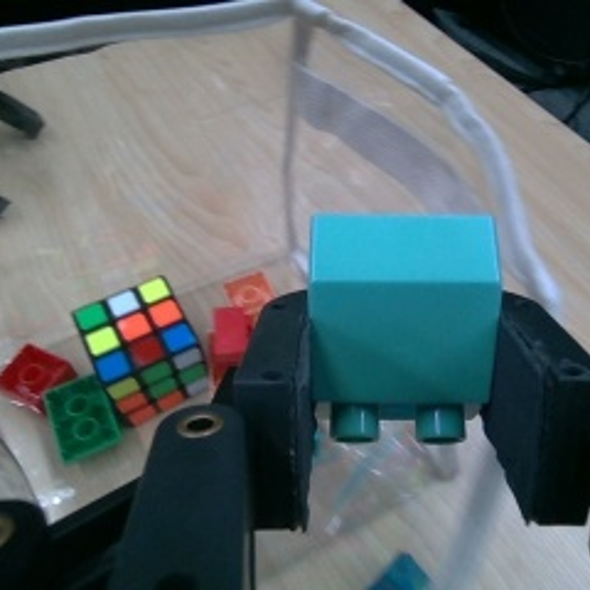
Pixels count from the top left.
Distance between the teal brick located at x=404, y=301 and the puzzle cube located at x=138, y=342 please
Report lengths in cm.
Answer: Close to 23.6 cm.
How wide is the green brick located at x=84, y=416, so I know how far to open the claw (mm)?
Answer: Close to 34 mm.
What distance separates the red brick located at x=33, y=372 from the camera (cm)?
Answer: 31.7 cm, roughly.
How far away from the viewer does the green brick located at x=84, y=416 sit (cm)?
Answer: I'd estimate 30.1 cm.
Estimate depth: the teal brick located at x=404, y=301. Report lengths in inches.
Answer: The teal brick located at x=404, y=301 sits about 3.6 in away.
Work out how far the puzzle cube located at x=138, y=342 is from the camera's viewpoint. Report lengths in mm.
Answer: It's about 291 mm away.
